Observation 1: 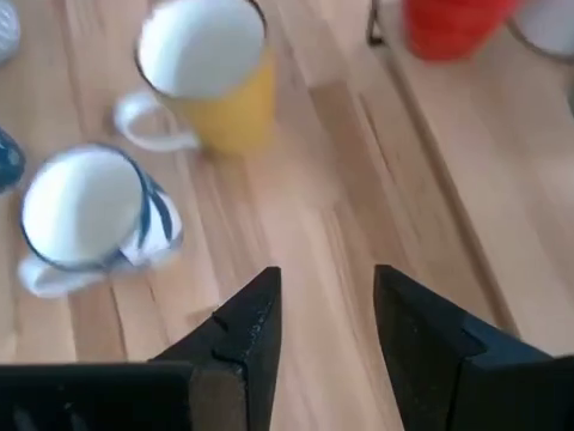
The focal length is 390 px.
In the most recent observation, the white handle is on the left.
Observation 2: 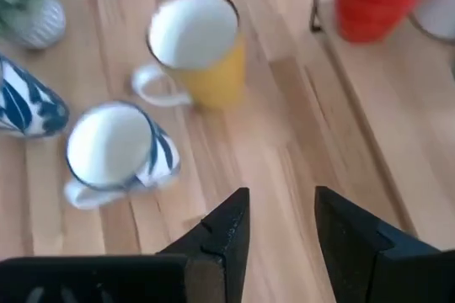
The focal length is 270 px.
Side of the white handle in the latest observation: left.
